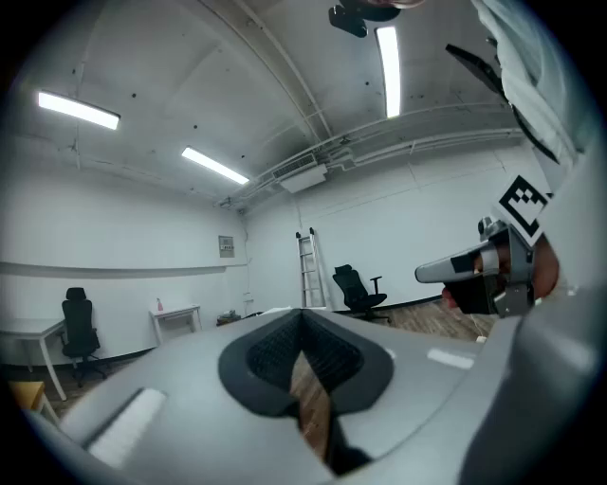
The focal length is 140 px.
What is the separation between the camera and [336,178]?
2.745 meters

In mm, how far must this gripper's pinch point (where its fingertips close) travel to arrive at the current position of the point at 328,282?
2691

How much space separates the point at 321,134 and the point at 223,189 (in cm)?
224.8

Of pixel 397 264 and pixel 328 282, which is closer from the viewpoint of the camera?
pixel 397 264

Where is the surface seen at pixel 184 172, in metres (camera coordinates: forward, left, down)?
(2.044, 2.094, -1.254)

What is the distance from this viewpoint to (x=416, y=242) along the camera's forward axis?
202.9 centimetres

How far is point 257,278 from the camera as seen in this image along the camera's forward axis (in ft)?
11.010

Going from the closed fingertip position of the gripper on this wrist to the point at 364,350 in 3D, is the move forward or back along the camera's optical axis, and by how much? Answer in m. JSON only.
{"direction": "back", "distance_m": 0.057}

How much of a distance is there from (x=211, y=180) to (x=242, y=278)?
90.96 inches

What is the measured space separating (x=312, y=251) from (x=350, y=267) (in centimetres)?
74.0

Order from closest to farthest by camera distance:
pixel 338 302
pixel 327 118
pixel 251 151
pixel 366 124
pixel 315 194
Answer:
1. pixel 366 124
2. pixel 327 118
3. pixel 251 151
4. pixel 338 302
5. pixel 315 194

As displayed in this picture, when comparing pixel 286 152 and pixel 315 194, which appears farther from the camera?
pixel 315 194

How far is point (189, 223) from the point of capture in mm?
2383

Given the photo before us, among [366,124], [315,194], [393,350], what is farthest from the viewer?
[315,194]

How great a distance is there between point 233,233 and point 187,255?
1.265 m

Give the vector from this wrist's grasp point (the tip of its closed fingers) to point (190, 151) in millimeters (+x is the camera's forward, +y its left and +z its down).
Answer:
(1186, 1318, -1140)

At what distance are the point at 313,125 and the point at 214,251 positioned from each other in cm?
299.8

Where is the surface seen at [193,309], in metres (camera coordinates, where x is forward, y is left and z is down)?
(1.803, 1.634, 1.044)

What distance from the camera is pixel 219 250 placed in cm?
289.9

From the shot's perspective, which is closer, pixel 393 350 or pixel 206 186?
pixel 393 350

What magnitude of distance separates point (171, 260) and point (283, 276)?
2179 millimetres

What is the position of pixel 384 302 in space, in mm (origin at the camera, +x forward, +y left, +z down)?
(2178, -1465, 1059)

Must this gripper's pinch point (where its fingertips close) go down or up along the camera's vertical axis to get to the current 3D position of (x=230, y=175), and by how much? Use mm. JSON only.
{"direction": "up", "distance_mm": 1063}

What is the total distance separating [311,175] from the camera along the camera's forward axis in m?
2.445

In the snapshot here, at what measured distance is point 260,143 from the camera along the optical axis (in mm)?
2112

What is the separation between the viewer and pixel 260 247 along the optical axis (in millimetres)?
3395

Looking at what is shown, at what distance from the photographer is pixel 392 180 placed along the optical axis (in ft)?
7.406
